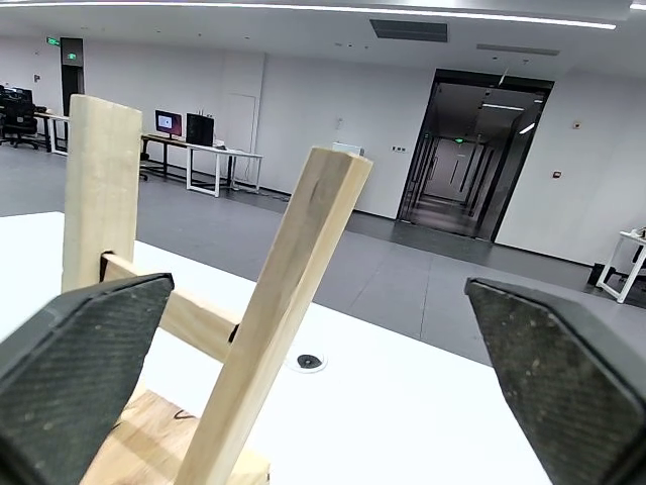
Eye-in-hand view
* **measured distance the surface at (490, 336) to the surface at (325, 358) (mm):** 302
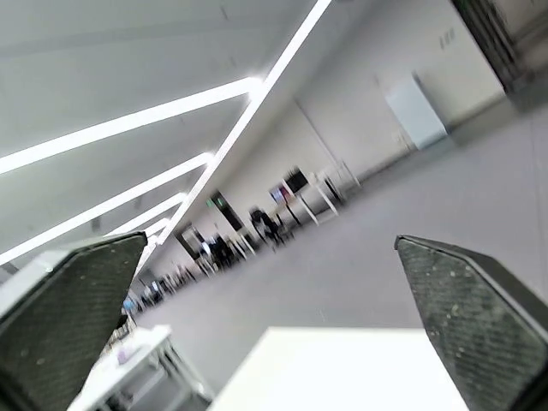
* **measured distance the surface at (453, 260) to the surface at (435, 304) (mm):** 16
